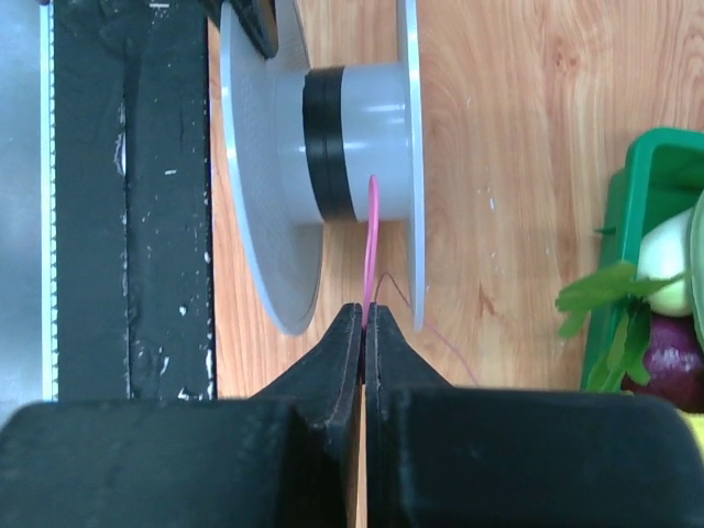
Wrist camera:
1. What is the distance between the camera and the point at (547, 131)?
14 inches from the camera.
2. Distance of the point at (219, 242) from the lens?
About 14 inches.
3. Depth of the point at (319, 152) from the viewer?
The camera is 8 inches from the point at (319, 152).
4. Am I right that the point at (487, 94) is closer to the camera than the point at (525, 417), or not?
Nope.
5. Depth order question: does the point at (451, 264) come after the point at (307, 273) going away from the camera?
Yep.
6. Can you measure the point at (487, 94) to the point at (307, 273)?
I'd say 8 inches.
